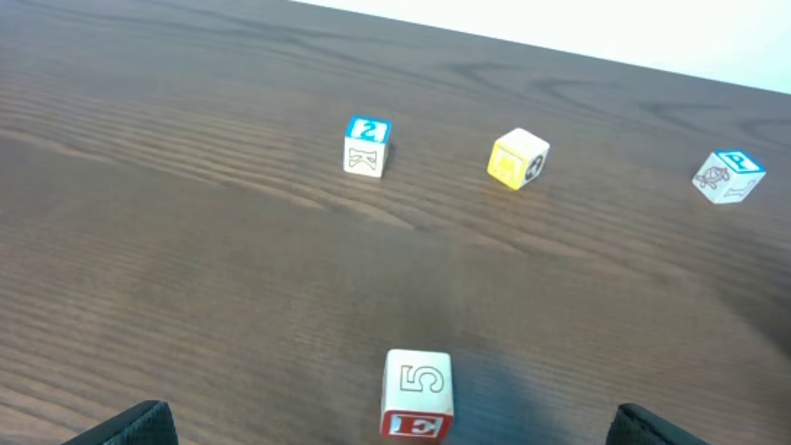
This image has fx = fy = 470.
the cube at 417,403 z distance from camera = 201 mm
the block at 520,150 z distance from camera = 341 mm
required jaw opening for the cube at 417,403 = 30 mm
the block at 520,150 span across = 38 mm
